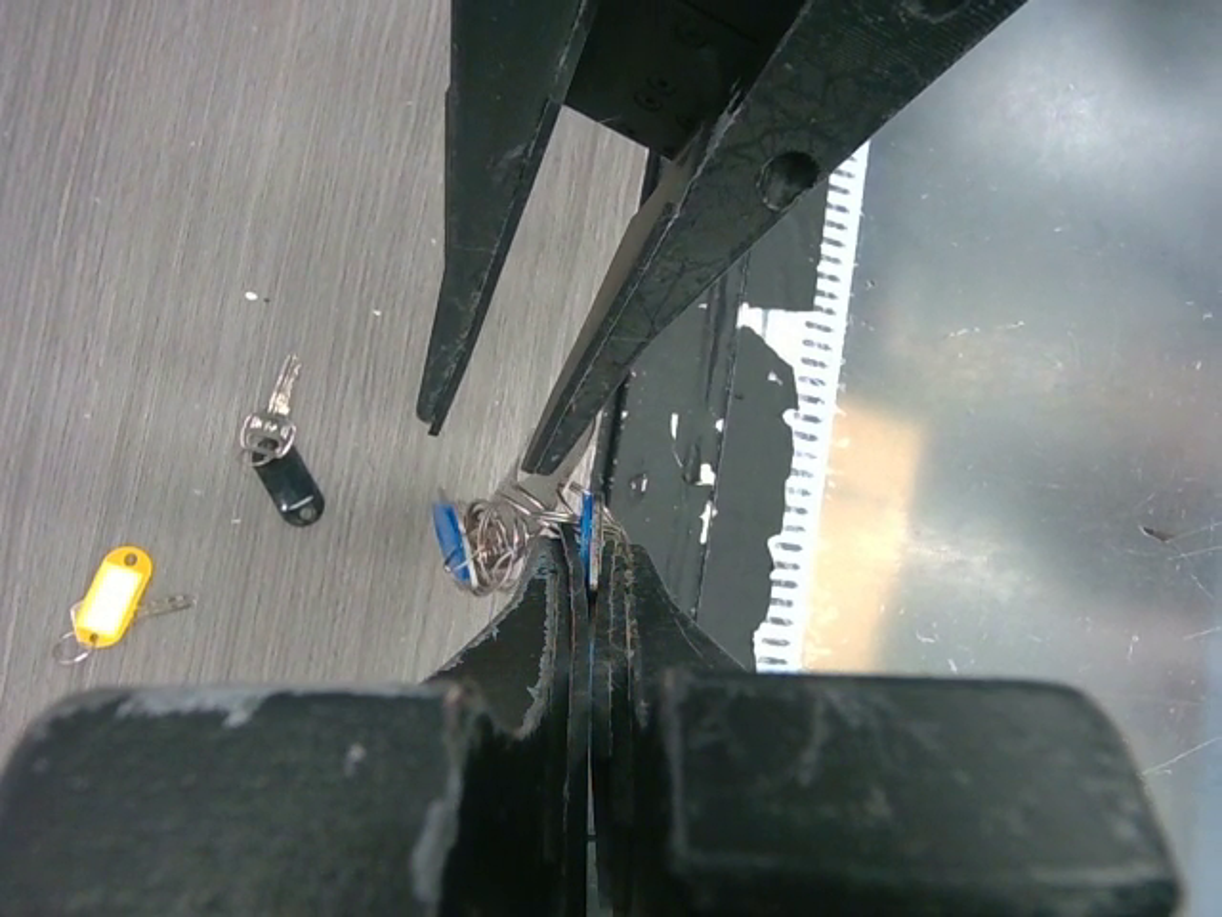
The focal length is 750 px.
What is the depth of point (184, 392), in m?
0.369
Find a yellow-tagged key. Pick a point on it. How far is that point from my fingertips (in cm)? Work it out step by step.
Where the fingertips would meet: pixel (595, 554), depth: about 14.9 cm
Yellow-tagged key: pixel (104, 616), depth: about 35.2 cm
Forward = object depth - fingertip depth = 35.2 - 14.9 = 20.3 cm
Right of the fingertips: about -23.8 cm
Down from the fingertips: about 5.5 cm
Total distance = sqrt(forward^2 + right^2 + down^2) = sqrt(20.3^2 + (-23.8)^2 + 5.5^2) = 31.8 cm
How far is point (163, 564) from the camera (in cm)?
36.3
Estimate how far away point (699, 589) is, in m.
0.420
